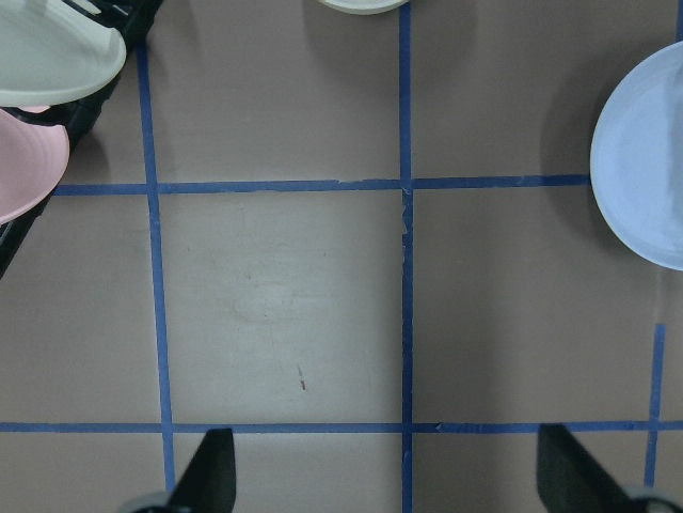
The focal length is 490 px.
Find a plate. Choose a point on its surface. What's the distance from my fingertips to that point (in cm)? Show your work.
Where the fingertips would meet: pixel (382, 435), depth: about 16.0 cm
Plate: pixel (636, 150), depth: about 46.6 cm
Forward = object depth - fingertip depth = 46.6 - 16.0 = 30.6 cm
Right of the fingertips: about 26.3 cm
Down from the fingertips: about -15.8 cm
Distance = sqrt(forward^2 + right^2 + down^2) = sqrt(30.6^2 + 26.3^2 + (-15.8)^2) = 43.3 cm
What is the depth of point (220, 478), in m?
0.130
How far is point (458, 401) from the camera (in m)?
0.489
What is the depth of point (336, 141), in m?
0.462
